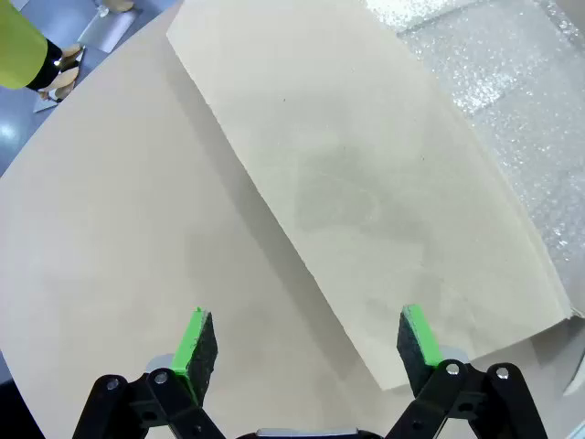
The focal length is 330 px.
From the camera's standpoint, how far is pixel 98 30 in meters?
1.377

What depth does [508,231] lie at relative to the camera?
0.133 m

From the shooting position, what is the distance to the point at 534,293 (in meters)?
0.129

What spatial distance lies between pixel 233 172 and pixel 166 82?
115 millimetres

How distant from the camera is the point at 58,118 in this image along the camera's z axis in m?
0.291

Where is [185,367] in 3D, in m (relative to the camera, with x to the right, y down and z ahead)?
(-0.036, 0.048, 0.101)

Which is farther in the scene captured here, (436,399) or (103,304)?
(103,304)

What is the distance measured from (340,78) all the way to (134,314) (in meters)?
0.243

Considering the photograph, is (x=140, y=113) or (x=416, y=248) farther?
(x=140, y=113)

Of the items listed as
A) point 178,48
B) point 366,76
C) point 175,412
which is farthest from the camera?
point 178,48

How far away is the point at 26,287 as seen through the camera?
0.920ft

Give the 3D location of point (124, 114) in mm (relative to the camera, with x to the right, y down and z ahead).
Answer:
(-159, -104, 276)

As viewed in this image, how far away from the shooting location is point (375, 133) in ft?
0.537

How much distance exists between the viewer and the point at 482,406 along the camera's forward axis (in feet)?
0.282

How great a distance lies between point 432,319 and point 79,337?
30.8 centimetres

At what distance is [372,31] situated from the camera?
15.0 cm

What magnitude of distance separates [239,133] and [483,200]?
0.159 metres

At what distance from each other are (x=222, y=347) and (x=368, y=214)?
0.509ft

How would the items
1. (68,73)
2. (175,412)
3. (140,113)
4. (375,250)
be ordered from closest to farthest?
1. (175,412)
2. (375,250)
3. (140,113)
4. (68,73)

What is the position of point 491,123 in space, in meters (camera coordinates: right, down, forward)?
(0.158, -0.080, 0.223)

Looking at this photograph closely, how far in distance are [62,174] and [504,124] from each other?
0.413 meters

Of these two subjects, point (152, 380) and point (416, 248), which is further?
point (416, 248)

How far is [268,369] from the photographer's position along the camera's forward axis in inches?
9.36
